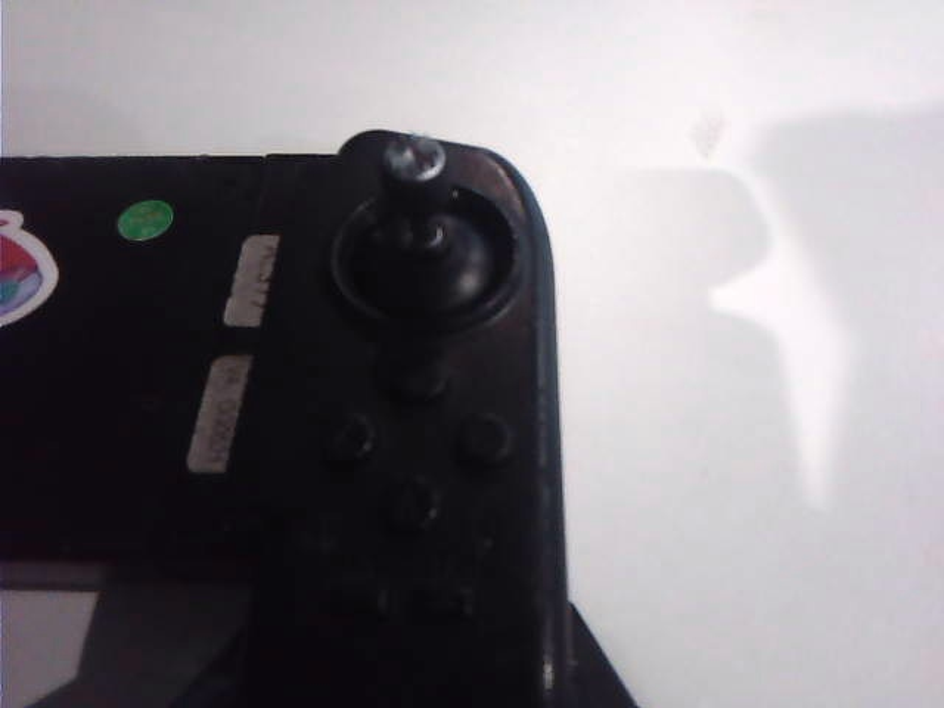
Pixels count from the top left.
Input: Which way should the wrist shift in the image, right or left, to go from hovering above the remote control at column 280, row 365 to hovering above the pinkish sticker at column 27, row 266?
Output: left
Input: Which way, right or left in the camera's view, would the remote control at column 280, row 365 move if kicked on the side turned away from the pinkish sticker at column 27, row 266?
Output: left
